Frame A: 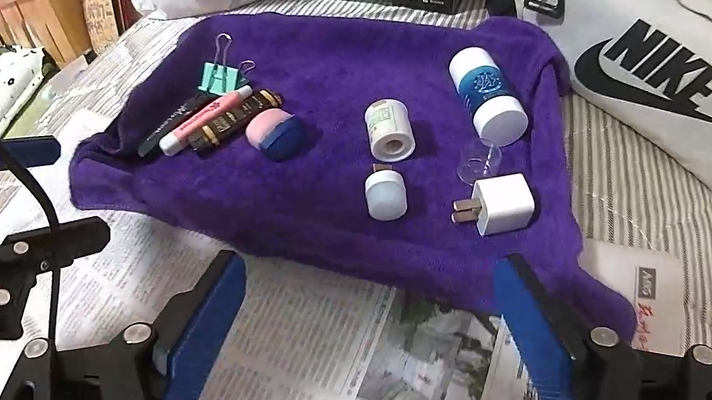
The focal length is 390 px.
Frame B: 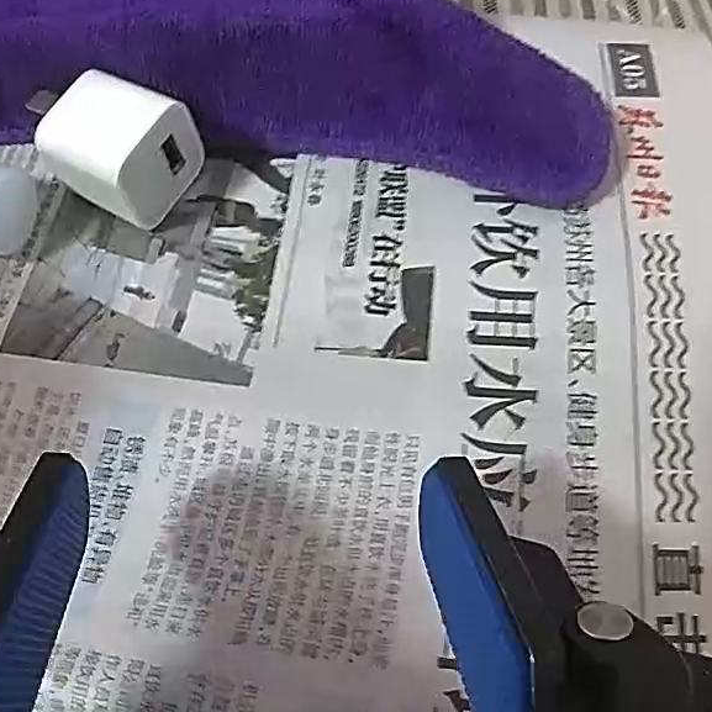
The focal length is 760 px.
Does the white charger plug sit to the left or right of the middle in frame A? right
